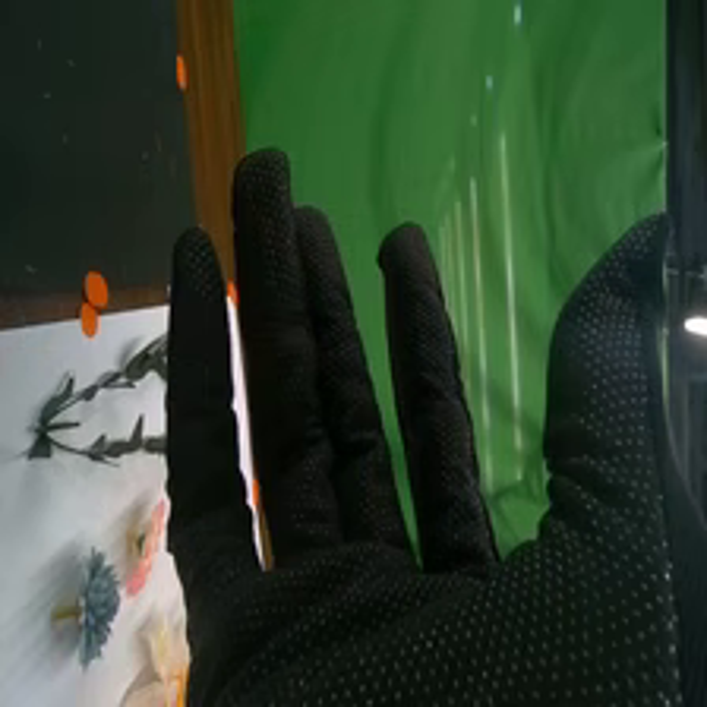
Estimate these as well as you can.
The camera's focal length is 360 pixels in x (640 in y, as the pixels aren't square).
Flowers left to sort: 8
What's the camera's distance to point (222, 156) in millimeters?
=> 415
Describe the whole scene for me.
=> A hand in a black glove with small pale dots is held up in front of the camera. Behind it is a shiny green sheet, with a dark panel and a brown strip beside it. On a white surface to the left there are a leafy sprig and some flowers in blue, pink and pale yellow.
Estimate the distance between the camera and the pink flower located at (146, 547). [millimeters]
=> 261
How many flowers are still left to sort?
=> There are 8 flowers left to sort.
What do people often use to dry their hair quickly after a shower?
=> A hair dryer
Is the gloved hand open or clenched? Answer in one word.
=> Open
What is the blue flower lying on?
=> The blue flower is lying on a white surface.
